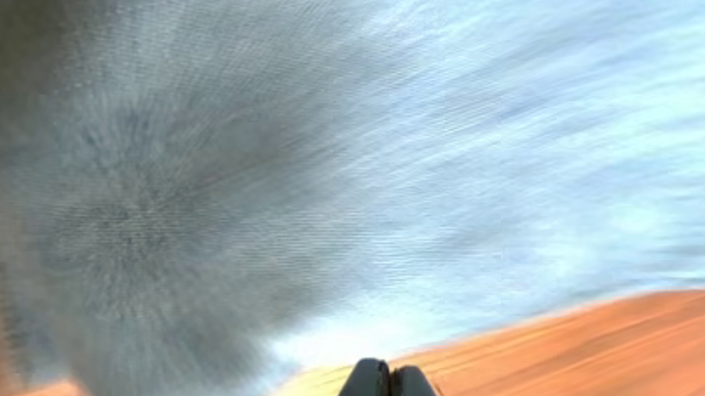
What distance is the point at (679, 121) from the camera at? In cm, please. Depth: 21.5 centimeters.
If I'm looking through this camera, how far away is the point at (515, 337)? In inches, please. The point at (515, 337) sits about 9.6 inches away.
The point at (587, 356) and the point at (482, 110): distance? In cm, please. It's about 16.6 centimeters.
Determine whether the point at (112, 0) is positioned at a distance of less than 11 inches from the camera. Yes.
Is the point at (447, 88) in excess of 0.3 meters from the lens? No.
